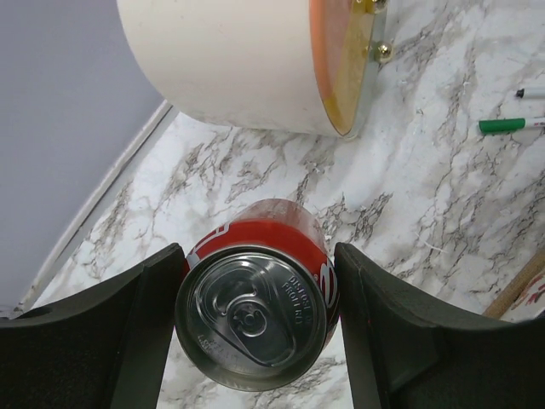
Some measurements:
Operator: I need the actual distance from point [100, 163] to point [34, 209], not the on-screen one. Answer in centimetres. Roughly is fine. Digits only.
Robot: 12
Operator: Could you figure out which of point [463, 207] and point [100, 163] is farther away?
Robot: point [100, 163]
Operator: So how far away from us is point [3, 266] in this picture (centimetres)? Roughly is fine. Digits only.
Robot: 54
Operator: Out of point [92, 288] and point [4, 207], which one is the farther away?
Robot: point [4, 207]
